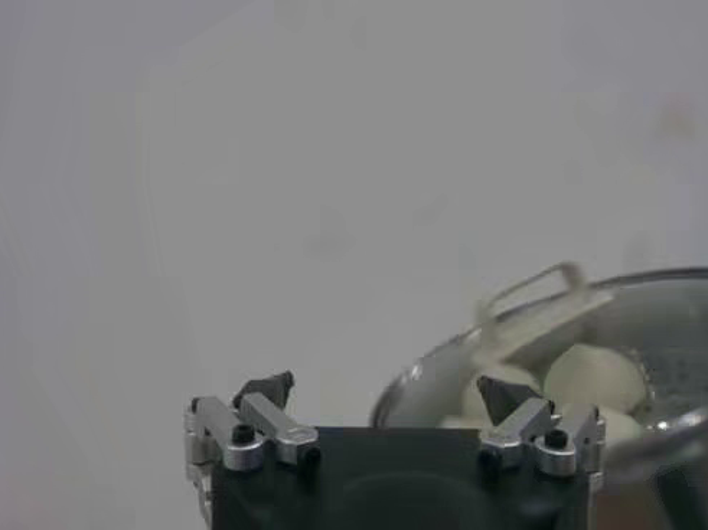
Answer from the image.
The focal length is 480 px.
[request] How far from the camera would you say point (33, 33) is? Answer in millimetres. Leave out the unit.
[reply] 612
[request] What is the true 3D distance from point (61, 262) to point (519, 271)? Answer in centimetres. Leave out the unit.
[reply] 61.7
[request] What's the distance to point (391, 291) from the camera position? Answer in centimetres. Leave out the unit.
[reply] 66.3
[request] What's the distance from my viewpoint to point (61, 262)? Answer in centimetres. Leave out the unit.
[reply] 61.0
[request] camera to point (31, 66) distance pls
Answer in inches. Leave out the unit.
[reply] 24.0
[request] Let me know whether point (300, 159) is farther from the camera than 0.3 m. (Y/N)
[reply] Y
